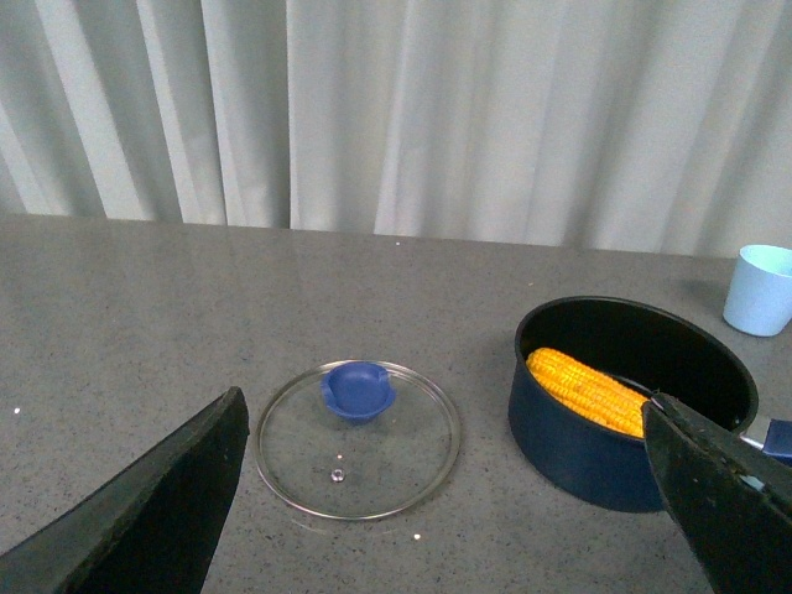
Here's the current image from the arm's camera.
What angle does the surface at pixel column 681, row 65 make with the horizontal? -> approx. 88 degrees
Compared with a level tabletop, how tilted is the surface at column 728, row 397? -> approx. 84 degrees
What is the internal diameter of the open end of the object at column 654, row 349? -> approx. 15.4 cm
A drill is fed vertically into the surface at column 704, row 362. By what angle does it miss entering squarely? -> approx. 87 degrees
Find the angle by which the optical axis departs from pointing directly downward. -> approx. 59 degrees
